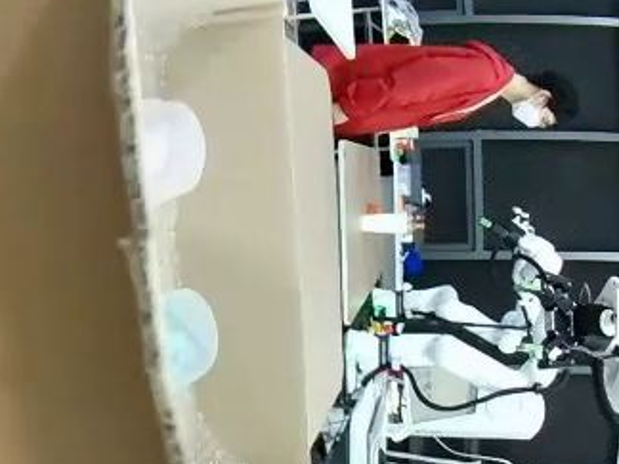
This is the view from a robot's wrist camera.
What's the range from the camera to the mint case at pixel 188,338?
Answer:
42.4 centimeters.
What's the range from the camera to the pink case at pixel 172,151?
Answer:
41.7 centimeters.
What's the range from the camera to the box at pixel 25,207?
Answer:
23.7 centimeters.
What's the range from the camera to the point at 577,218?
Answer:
493.6 centimeters.
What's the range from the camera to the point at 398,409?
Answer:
338.7 centimeters.
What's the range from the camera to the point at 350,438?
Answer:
231.7 centimeters.
